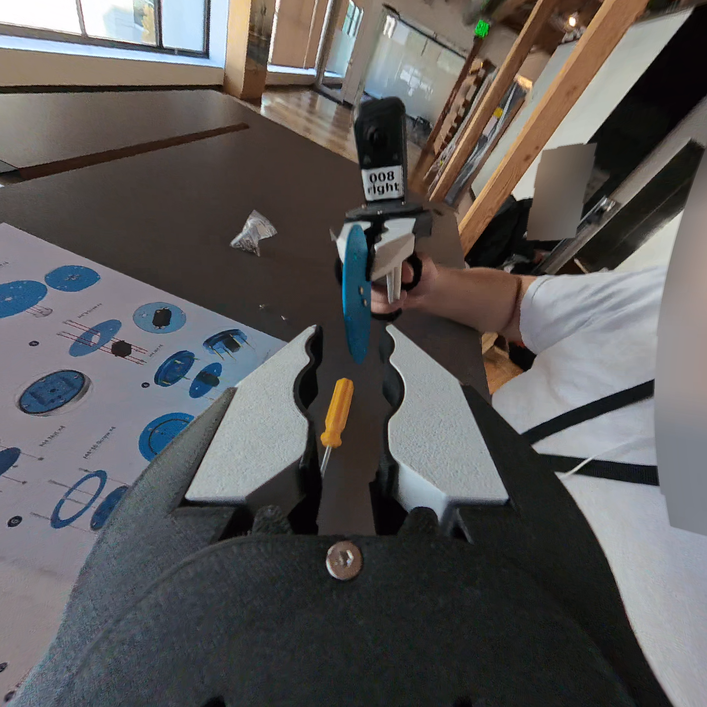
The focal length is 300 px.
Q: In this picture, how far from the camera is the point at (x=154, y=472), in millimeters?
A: 69 millimeters.
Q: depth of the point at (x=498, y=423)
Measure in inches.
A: 3.2 inches.
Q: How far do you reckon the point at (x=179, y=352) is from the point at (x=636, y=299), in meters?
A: 0.424 meters.
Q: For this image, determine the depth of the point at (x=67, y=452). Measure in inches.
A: 7.1 inches.
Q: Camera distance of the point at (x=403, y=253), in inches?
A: 8.6 inches.
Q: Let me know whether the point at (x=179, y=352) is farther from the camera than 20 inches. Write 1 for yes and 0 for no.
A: 0
